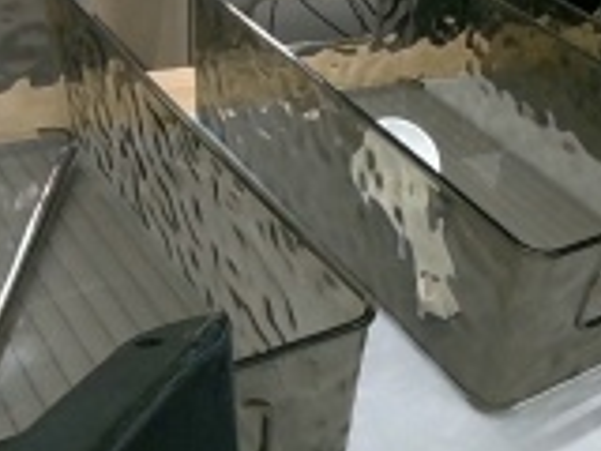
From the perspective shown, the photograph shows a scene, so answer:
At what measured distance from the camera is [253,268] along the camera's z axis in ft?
0.94

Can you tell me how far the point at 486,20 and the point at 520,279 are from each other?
251mm

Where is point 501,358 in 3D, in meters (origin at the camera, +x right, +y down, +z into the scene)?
(0.071, 0.047, 0.280)

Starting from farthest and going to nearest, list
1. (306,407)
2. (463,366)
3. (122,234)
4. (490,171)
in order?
(490,171) → (122,234) → (463,366) → (306,407)

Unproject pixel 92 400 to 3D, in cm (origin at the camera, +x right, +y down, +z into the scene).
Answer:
(-1.8, 1.6, 7.8)

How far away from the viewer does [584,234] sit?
0.40m

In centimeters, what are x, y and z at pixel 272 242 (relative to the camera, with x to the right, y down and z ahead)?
(-0.8, 0.6, 27.0)

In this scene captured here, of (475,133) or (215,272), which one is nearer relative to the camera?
(215,272)

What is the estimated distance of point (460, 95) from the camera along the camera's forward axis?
0.50 meters

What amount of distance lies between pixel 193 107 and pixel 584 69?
0.704ft

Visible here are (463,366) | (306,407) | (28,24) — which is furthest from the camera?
(28,24)

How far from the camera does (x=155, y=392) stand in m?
0.08

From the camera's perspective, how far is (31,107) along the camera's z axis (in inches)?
16.82

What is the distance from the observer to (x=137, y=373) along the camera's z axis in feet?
0.27

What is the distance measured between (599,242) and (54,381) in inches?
7.54

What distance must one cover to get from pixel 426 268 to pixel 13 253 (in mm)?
167

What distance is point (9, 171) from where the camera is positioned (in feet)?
1.34

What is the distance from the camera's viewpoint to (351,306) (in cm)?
23.5

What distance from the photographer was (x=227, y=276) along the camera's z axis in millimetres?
310

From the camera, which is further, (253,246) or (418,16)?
(418,16)

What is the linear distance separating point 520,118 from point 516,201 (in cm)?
6.2

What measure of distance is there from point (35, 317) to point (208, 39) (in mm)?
170

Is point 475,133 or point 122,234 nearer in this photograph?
point 122,234
